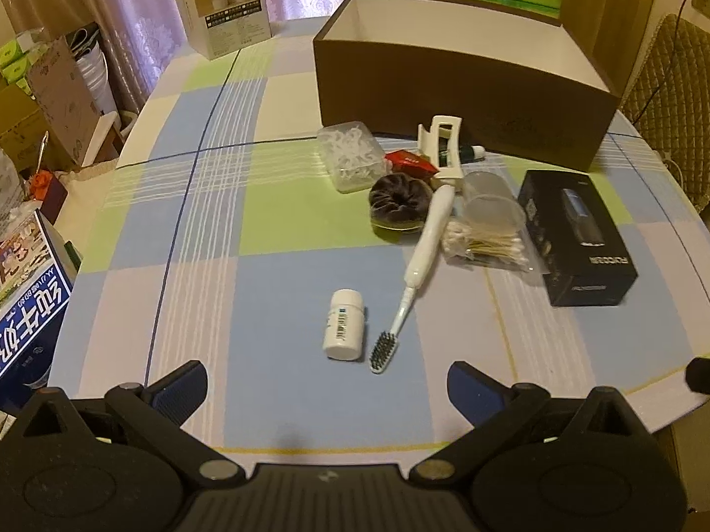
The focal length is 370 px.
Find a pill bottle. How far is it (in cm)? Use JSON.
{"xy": [345, 324], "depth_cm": 26.3}
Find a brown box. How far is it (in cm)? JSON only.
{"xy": [458, 82], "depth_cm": 32.4}
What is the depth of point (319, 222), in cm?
34.3
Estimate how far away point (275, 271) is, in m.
0.317
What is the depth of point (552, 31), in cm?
37.9
